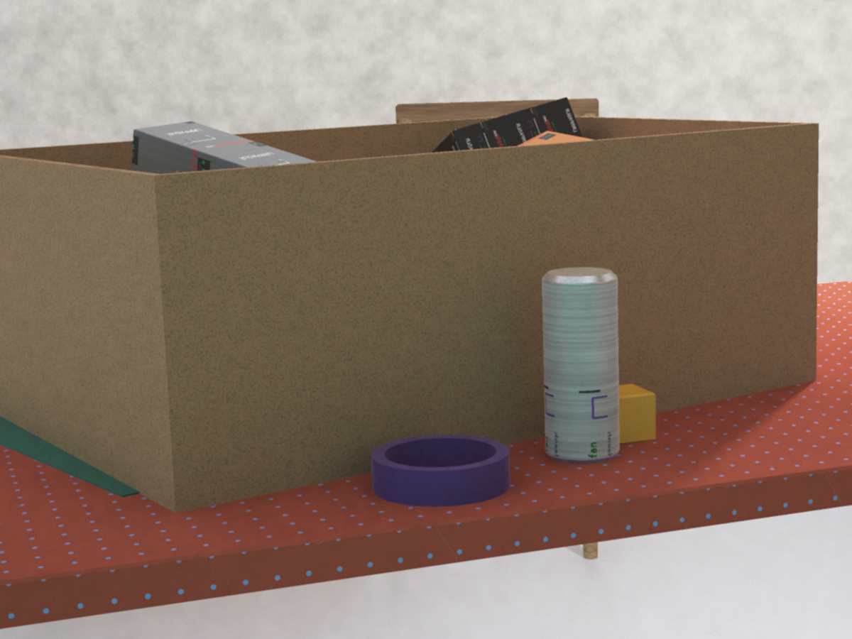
How far off is the roll of tape from whoever took this picture?
A. 2197 mm
B. 1000 mm
C. 4827 mm

B

How long do you think the can at pixel [581, 365] is?
A. 138 mm
B. 81 mm
C. 237 mm

A

So how far away from us is the can at pixel [581, 365] in this picture?
A. 708 mm
B. 466 mm
C. 1075 mm

C

What width must the gripper clear to close on the can at pixel [581, 365]?
A. 77 mm
B. 52 mm

B

